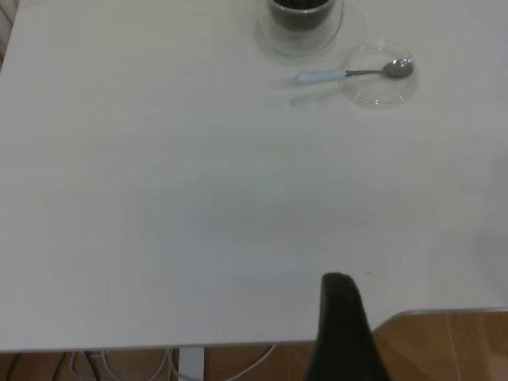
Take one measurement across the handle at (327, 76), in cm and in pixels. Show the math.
Actual size ≈ 5.8 cm
Endpoints: (296, 78), (346, 75)
Size in the image = √((346 − 296)² + (78 − 75)²) = 50 px
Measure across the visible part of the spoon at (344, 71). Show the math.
Actual size ≈ 13.4 cm
Endpoints: (296, 75), (413, 67)
Size in the image = √((413 − 296)² + (75 − 67)²) = 117 px
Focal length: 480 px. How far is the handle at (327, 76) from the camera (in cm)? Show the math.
Depth = focal length × actual size / size in the image = 480 × 5.8 / 50 = 55.7 cm
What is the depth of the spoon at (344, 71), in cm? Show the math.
Depth = focal length × actual size / size in the image = 480 × 13.4 / 117 = 55.0 cm
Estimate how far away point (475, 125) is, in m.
0.537
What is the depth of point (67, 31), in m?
0.620
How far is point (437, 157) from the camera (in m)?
0.523
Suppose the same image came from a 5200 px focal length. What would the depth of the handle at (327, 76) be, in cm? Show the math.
Depth = focal length × actual size / size in the image = 5200 × 5.8 / 50 = 603.2 cm
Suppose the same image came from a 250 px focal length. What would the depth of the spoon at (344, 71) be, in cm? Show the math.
Depth = focal length × actual size / size in the image = 250 × 13.4 / 117 = 28.6 cm
